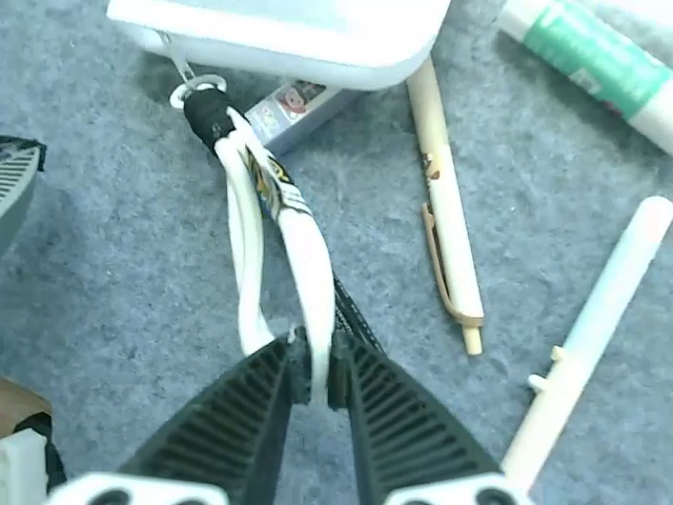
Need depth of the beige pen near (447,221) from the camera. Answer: 171 mm.
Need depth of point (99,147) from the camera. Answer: 201 mm.
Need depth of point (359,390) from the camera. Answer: 105 mm.
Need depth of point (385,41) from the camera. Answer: 147 mm.
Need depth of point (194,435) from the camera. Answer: 87 mm.
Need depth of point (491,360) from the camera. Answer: 174 mm.
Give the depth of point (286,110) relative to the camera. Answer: 175 mm.
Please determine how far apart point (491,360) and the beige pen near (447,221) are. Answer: 54 mm.
